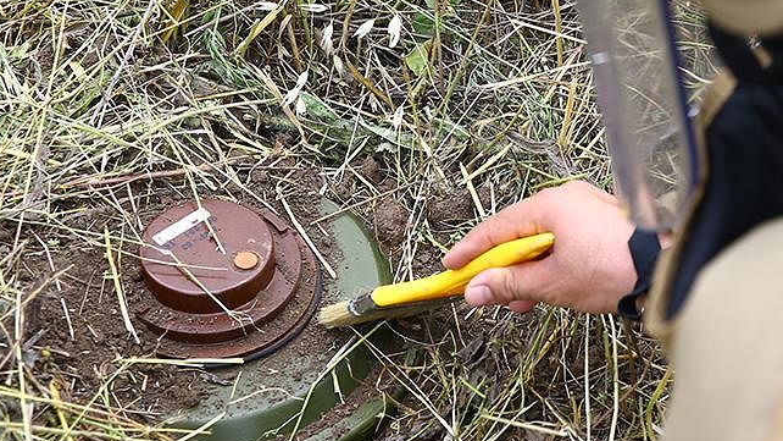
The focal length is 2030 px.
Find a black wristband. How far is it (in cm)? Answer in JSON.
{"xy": [644, 271], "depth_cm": 127.6}
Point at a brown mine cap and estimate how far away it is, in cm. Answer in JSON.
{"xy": [225, 279], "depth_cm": 137.5}
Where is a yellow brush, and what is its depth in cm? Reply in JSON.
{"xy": [432, 285], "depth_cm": 134.9}
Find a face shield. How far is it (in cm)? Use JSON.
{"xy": [626, 40], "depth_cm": 110.5}
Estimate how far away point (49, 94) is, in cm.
150.5
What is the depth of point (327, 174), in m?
1.52
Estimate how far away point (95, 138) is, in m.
1.49
